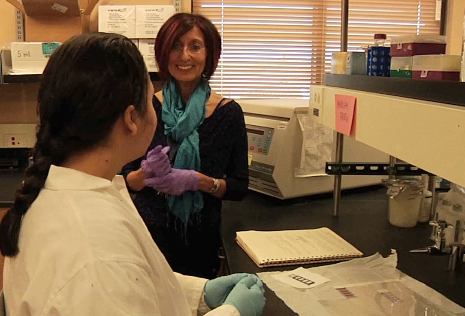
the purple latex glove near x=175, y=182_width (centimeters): 8
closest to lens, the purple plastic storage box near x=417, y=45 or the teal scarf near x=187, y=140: purple plastic storage box
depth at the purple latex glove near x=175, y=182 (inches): 93
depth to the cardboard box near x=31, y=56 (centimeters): 300
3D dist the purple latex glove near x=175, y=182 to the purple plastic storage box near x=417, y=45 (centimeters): 84
